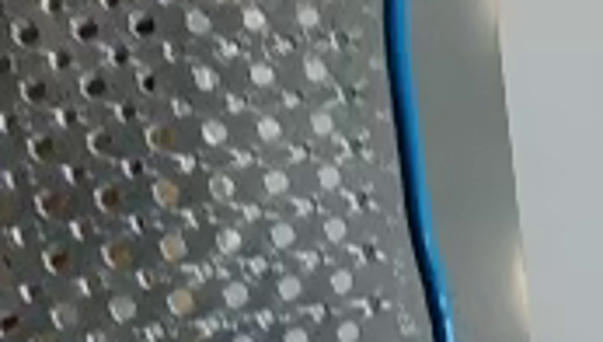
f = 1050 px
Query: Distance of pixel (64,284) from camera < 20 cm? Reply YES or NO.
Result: NO
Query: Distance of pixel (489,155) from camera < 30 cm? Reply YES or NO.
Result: NO
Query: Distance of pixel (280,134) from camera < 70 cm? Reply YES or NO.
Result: YES
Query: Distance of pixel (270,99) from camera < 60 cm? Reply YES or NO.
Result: YES
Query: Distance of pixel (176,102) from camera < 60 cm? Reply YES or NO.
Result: YES
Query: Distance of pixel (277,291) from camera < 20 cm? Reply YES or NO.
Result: NO
